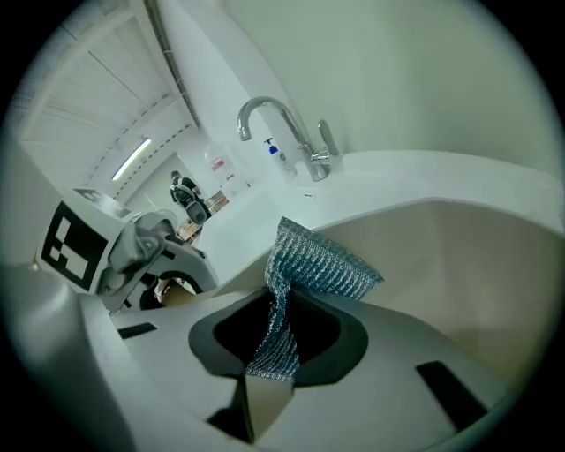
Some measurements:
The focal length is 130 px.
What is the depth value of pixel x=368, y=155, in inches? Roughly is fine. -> That's 10 inches.
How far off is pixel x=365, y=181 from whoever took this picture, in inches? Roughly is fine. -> Depth: 10 inches.
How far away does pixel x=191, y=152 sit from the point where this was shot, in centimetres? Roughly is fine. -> Close to 315 centimetres.
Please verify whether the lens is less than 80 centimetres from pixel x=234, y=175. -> No.
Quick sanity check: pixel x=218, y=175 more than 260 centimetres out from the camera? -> No.
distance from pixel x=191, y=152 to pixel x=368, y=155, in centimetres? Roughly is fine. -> The distance is about 443 centimetres.
